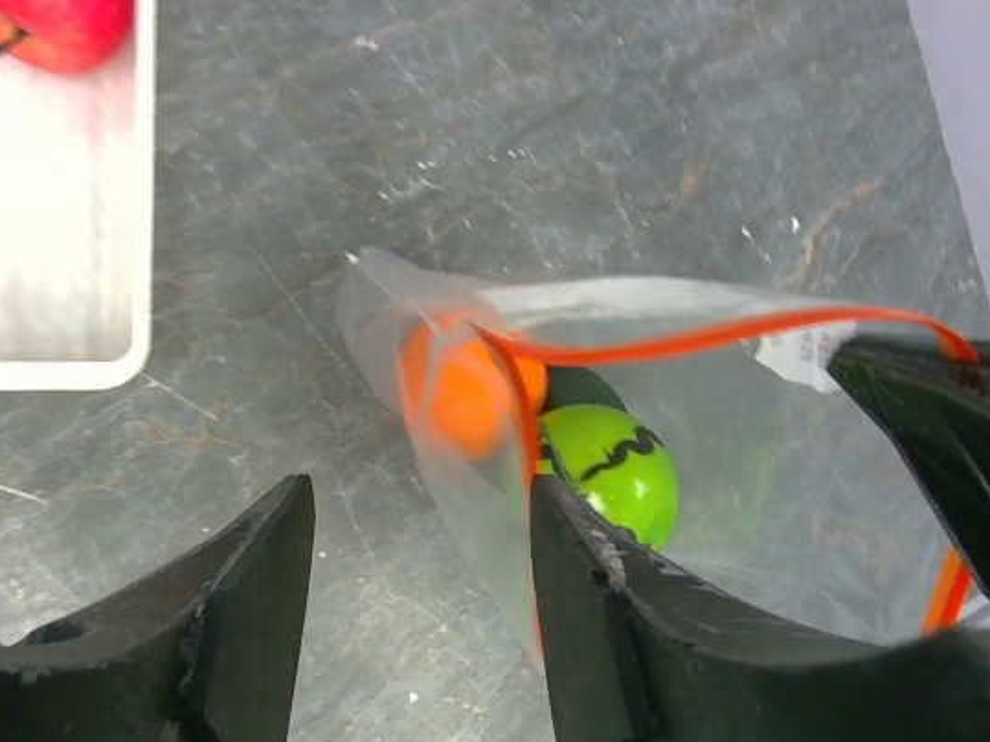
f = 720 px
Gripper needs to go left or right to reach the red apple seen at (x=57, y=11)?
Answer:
My answer: left.
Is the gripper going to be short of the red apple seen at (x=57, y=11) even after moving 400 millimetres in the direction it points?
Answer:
no
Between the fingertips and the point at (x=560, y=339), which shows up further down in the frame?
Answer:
In the frame, the fingertips appear further down.
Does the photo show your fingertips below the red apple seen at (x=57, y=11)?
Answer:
Yes.
